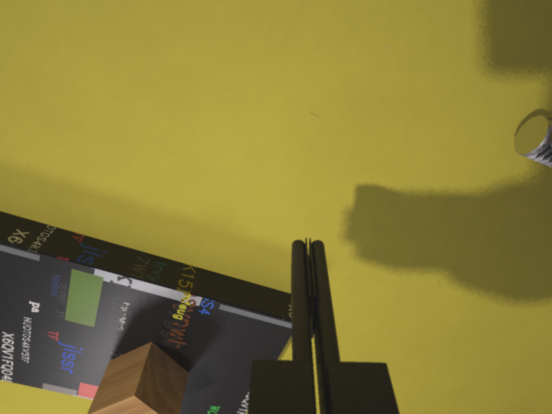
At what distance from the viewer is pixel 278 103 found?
7.95 inches

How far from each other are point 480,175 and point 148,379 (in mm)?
227

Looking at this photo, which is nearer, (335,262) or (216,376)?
(335,262)

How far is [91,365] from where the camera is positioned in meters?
0.28

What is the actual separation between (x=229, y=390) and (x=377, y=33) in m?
0.25

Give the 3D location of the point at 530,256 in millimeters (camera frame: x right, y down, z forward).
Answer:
(159, 31, 252)

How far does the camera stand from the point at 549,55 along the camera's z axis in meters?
0.19

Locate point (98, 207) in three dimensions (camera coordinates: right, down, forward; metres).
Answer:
(-0.104, 0.000, 0.236)

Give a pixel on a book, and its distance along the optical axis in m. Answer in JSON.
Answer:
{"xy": [125, 309], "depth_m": 0.247}

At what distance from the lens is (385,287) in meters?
0.27

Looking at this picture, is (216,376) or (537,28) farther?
(216,376)

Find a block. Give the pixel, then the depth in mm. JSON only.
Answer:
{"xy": [141, 384], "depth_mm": 239}

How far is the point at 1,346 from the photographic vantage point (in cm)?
26.6

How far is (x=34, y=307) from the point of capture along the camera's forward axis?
0.25 m

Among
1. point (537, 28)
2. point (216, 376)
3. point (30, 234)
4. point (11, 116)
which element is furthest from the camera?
point (216, 376)

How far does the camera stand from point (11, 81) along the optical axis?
197 millimetres

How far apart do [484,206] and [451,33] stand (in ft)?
0.33

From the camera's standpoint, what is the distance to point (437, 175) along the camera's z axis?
22.2 cm

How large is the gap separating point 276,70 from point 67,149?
12.0cm
